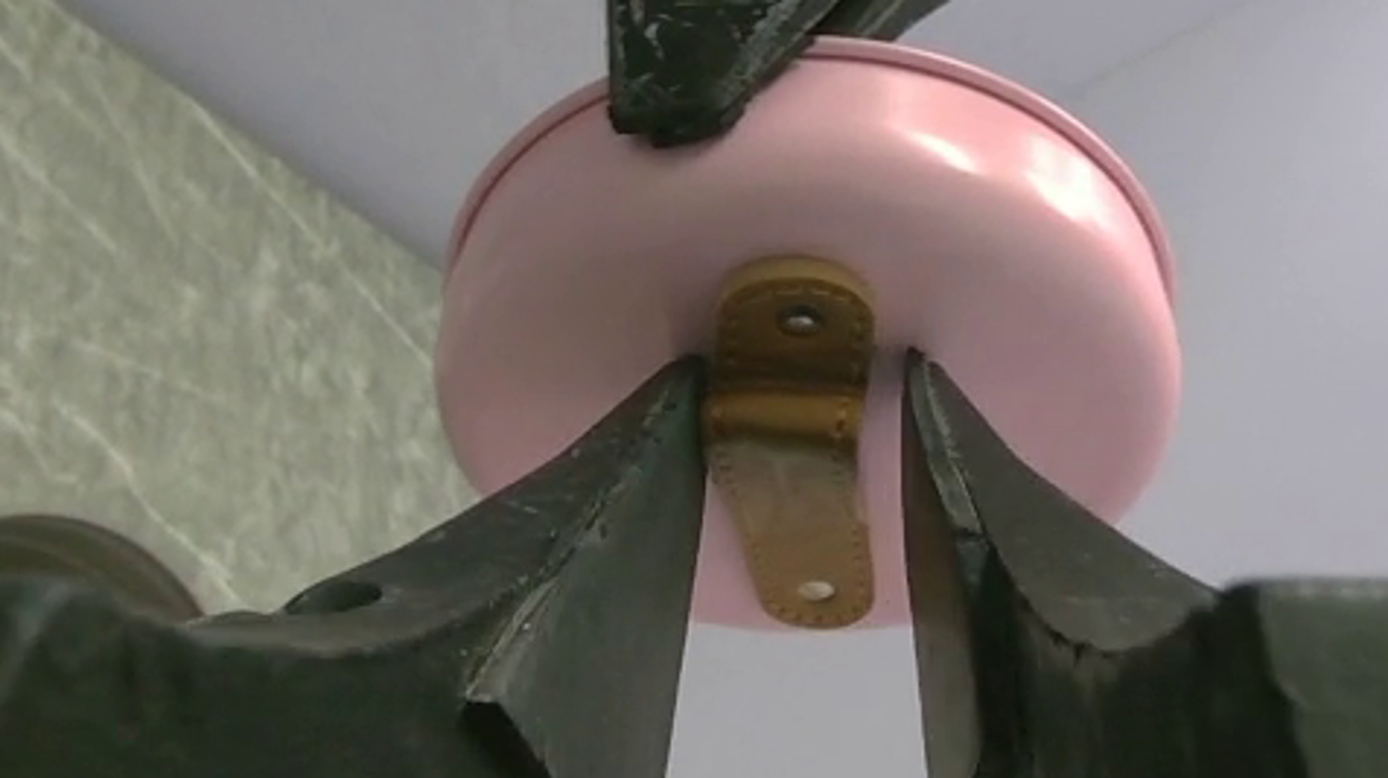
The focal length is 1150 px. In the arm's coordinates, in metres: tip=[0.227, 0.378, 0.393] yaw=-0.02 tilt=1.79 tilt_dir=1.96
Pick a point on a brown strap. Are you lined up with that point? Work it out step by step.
Brown strap: pixel (794, 345)
Going straight down, the gripper lands at: (796, 386)
Offset right in the image ≈ -0.008 m
Offset up in the image ≈ -0.005 m, ignoring height (the point only appears above the landing spot because of the viewpoint)
Image right, in the arm's axes = (cos(yaw), sin(yaw)) = (cos(-0.02), sin(-0.02)) = (1.000, -0.020)
Image up, in the arm's axes = (-sin(yaw), cos(yaw)) = (0.020, 1.000)
Move = offset right × image right + offset up × image up = -0.008 × (1.000, -0.020) + (-0.005) × (0.020, 1.000) = (-0.008, -0.005) m
Goal = tip + move = (0.227, 0.378) + (-0.008, -0.005) = (0.219, 0.373) m
Distance to move = √((-0.008)² + (-0.005)²) = 0.009 m
Lined up (within 0.02 m)? 0.009 < 0.02, so yes
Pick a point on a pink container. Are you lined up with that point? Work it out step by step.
Pink container: pixel (1007, 243)
Going straight down, the gripper lands at: (796, 386)
Offset right in the image ≈ -0.006 m, ignoring height (the point only appears right of the landing spot because of the viewpoint)
Offset up in the image ≈ -0.003 m
Image right, in the arm's axes = (cos(yaw), sin(yaw)) = (cos(-0.02), sin(-0.02)) = (1.000, -0.020)
Image up, in the arm's axes = (-sin(yaw), cos(yaw)) = (0.020, 1.000)
Move = offset right × image right + offset up × image up = -0.006 × (1.000, -0.020) + (-0.003) × (0.020, 1.000) = (-0.006, -0.003) m
Goal = tip + move = (0.227, 0.378) + (-0.006, -0.003) = (0.221, 0.375) m
Distance to move = √((-0.006)² + (-0.003)²) = 0.007 m
Lined up (within 0.02 m)? 0.007 < 0.02, so yes
